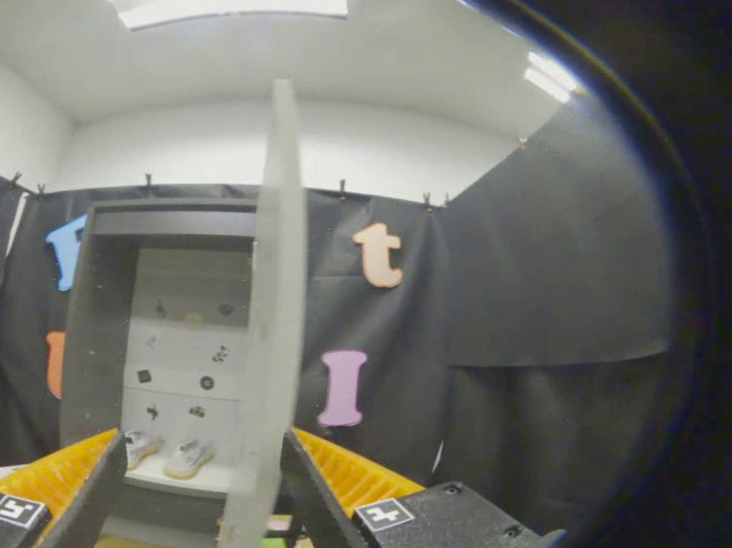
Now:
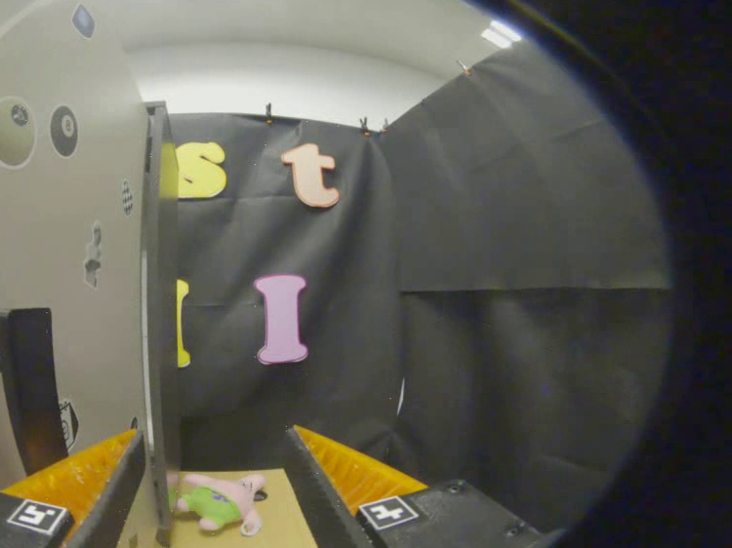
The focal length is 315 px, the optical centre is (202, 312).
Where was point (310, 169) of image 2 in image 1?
[378, 249]
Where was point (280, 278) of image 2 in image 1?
[345, 353]
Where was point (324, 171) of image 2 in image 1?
[391, 251]
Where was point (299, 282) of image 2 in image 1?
[361, 357]
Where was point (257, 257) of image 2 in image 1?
[326, 333]
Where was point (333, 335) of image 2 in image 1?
[386, 404]
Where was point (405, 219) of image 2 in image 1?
[458, 298]
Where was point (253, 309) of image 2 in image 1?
[318, 379]
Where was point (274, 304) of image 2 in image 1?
[337, 375]
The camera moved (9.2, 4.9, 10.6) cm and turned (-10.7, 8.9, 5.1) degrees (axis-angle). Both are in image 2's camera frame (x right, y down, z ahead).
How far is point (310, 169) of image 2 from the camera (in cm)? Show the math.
Same point in image 1: (378, 249)
Lens distortion: too large to triangulate
Depth by eye ≈ 91.5 cm
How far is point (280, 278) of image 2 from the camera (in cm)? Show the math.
Same point in image 1: (345, 353)
Lens distortion: too large to triangulate
Depth by eye ≈ 95.4 cm
